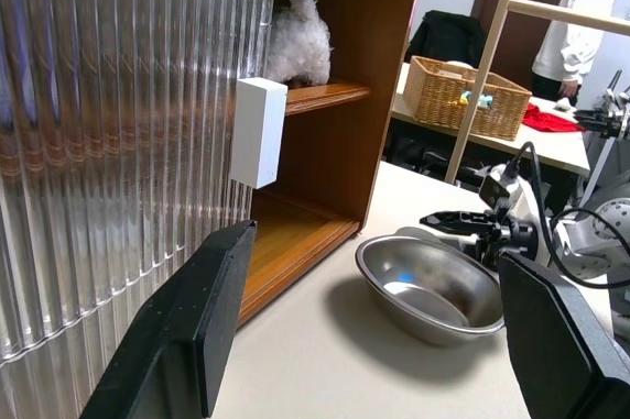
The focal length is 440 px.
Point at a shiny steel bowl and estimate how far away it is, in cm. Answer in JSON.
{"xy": [437, 294], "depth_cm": 42.2}
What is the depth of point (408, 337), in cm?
36.5
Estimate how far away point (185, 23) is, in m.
0.174
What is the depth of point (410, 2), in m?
0.369
